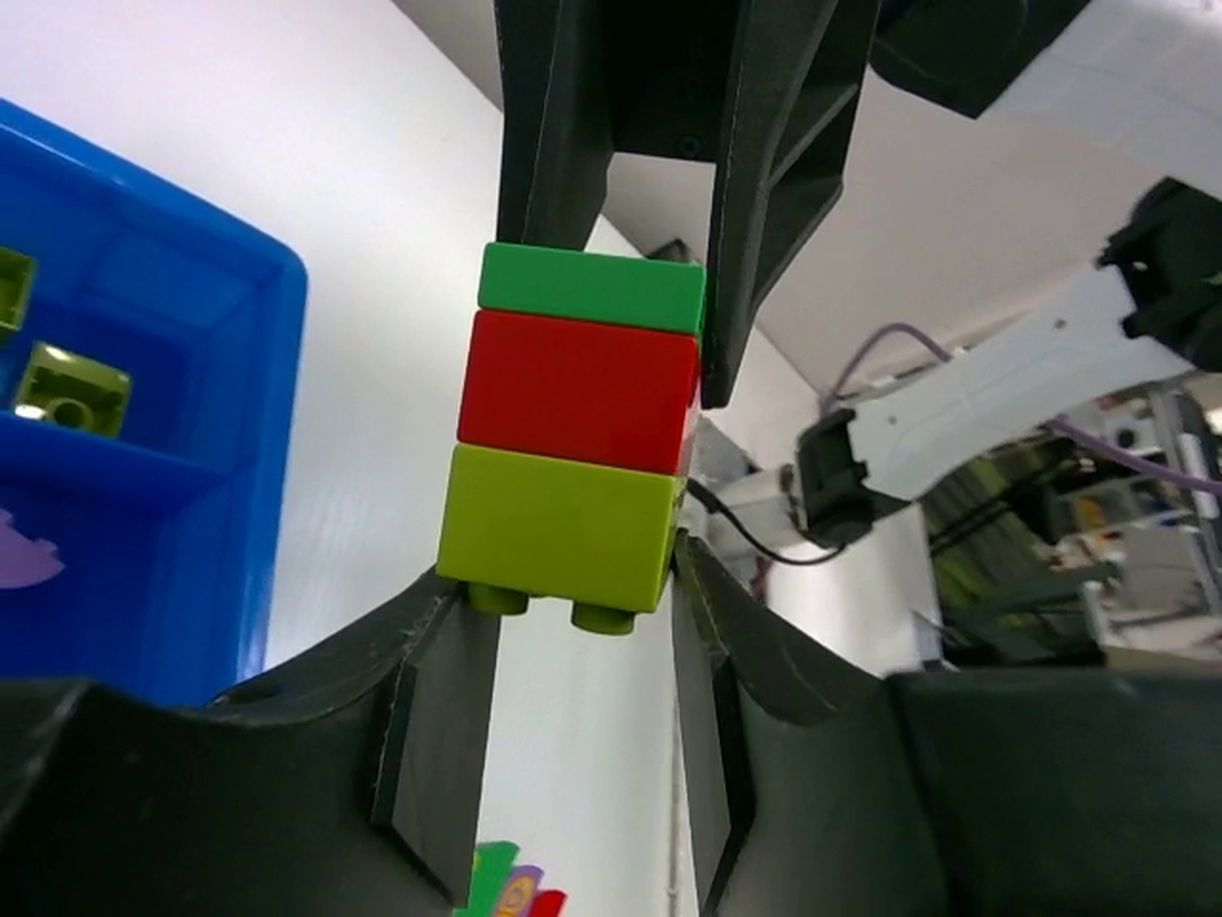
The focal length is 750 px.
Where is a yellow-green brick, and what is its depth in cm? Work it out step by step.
Position in the image: (537, 526)
Opposite edges: (446, 512), (670, 547)
Span in the image = √((670 − 446)² + (547 − 512)²) = 227 px
True span ≈ 3.2 cm
Depth = focal length × true span ÷ span in the image = 750 × 3.2 ÷ 227 = 10.6 cm
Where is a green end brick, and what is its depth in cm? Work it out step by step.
Position in the image: (541, 281)
Opposite edges: (483, 272), (703, 302)
Span in the image = √((703 − 483)² + (302 − 272)²) = 222 px
True span ≈ 3.2 cm
Depth = focal length × true span ÷ span in the image = 750 × 3.2 ÷ 222 = 10.8 cm
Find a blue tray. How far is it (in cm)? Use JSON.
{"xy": [159, 287], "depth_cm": 29.5}
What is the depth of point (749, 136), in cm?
12.1
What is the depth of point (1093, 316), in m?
0.404
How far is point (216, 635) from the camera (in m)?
0.239
